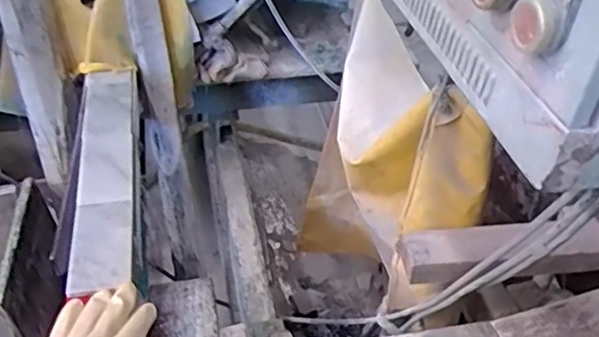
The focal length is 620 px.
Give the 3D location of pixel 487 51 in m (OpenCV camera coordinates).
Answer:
(0.123, -0.077, 0.407)

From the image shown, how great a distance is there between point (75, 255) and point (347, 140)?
48.8 centimetres

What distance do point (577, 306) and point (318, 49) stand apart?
0.64 m

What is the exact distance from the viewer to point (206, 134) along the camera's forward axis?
1.56 m

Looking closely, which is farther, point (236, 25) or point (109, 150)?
point (236, 25)

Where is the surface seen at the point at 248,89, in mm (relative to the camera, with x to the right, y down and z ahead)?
(-96, -149, 1172)

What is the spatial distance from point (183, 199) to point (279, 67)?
0.951 ft

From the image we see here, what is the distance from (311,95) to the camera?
3.993ft

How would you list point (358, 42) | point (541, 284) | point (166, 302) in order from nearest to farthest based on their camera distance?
1. point (166, 302)
2. point (541, 284)
3. point (358, 42)

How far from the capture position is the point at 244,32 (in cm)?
106.1

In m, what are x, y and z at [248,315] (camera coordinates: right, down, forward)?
(-0.081, 0.231, 0.980)

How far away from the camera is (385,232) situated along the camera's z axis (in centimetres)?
108.0

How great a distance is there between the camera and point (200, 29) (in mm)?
1002

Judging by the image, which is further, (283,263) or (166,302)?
(283,263)

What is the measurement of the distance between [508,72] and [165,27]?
69.8 centimetres

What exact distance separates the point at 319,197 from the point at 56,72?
0.55 m

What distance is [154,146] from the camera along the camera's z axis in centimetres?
104.1

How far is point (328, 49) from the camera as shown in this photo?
1154 mm

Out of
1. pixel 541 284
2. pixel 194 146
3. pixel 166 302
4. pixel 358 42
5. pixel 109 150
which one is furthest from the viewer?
pixel 194 146

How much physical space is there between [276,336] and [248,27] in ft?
1.72

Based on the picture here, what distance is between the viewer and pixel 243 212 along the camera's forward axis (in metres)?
1.12

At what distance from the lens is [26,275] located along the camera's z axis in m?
0.92
